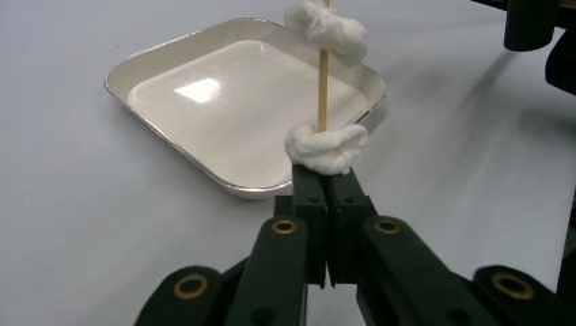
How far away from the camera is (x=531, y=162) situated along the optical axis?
0.660 ft

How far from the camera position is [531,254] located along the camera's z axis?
0.504ft

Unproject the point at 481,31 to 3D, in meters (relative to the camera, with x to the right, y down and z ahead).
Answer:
(0.229, -0.156, 0.347)

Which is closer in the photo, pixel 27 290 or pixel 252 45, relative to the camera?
pixel 27 290

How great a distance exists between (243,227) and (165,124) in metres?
0.089

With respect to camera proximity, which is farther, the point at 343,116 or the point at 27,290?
the point at 343,116

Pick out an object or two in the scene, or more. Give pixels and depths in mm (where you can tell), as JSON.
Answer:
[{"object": "upright wooden skewer", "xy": [324, 75]}, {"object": "white table", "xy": [61, 204], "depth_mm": 145}, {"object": "empty tray", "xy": [169, 55], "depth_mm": 220}]

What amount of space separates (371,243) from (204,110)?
16.3cm

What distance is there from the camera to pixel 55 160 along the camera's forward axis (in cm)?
16.2

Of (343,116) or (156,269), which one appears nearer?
(156,269)

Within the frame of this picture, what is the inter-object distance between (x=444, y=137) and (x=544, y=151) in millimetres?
73

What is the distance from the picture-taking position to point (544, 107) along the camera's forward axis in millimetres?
248

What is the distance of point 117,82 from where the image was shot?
192mm

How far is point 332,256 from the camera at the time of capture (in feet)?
0.263

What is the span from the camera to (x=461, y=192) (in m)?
0.178

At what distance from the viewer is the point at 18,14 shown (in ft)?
0.855

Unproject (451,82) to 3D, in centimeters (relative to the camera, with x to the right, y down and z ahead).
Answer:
(14.6, -7.2, 26.2)

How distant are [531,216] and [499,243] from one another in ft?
0.113
